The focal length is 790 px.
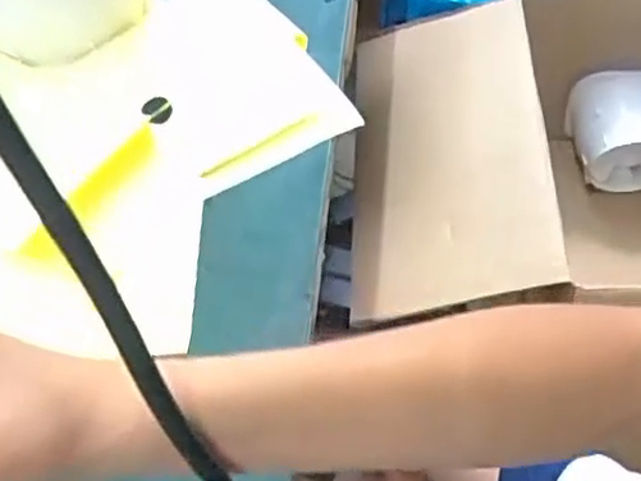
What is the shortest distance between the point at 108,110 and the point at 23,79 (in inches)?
2.14

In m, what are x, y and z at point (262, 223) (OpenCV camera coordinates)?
(-0.030, -0.010, 0.452)

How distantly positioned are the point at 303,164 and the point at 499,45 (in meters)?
0.388

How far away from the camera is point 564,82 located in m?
0.961

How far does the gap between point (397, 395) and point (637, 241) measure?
2.516 ft

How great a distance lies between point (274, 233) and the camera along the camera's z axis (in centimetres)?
44.8

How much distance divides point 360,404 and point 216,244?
0.188m

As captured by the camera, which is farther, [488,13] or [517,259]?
[488,13]

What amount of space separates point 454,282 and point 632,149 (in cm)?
37.6

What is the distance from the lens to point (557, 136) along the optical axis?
1053mm

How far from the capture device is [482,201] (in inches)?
28.35

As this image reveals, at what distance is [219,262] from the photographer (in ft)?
1.451

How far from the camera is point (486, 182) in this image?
724 millimetres

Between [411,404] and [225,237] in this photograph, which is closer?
[411,404]

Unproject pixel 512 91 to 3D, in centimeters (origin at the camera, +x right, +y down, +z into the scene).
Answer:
(18.4, -14.3, 73.2)

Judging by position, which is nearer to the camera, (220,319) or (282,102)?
(220,319)

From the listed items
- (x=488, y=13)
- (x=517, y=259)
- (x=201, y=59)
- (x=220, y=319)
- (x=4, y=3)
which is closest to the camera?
(x=220, y=319)

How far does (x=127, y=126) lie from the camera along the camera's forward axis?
58.3 centimetres

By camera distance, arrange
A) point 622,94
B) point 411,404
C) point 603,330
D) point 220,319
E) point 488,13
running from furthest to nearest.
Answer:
point 622,94
point 488,13
point 220,319
point 603,330
point 411,404

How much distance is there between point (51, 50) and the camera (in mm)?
520

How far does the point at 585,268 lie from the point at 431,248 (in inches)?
13.31

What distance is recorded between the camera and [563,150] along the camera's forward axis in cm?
104.3

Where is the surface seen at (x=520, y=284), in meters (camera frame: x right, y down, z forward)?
(0.178, 0.040, 0.688)
